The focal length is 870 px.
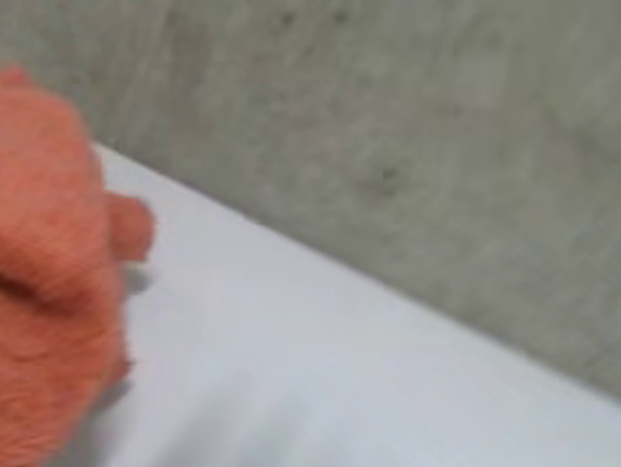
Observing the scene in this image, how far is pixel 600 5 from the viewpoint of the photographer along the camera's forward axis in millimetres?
580

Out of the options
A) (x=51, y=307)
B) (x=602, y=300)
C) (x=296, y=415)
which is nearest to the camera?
(x=51, y=307)

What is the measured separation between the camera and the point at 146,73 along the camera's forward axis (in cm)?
67.2

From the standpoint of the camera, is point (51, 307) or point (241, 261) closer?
point (51, 307)

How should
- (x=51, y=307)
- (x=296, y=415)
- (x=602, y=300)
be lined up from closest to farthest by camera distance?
1. (x=51, y=307)
2. (x=296, y=415)
3. (x=602, y=300)

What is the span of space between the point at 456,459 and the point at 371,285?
18.2cm

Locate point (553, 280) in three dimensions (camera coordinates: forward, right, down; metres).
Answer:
(0.635, 0.171, 0.033)

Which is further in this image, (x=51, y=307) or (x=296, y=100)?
(x=296, y=100)

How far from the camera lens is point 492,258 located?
64.1 centimetres

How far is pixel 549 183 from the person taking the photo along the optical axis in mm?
618

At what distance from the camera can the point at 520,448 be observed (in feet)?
1.736

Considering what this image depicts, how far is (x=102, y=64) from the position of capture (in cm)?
67.9

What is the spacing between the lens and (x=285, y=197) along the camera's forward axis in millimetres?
669

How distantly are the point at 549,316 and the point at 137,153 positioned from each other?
336mm

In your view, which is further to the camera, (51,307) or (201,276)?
(201,276)

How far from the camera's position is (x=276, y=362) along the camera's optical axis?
0.496 metres

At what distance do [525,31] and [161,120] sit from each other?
28.0cm

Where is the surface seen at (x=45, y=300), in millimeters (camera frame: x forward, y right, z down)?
(287, -89, 23)

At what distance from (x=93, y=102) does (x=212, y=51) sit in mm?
112

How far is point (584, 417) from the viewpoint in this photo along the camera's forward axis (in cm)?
60.0

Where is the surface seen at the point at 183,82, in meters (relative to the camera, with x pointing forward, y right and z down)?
(0.666, -0.099, -0.118)

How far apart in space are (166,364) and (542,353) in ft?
1.034

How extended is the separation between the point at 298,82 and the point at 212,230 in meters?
0.127
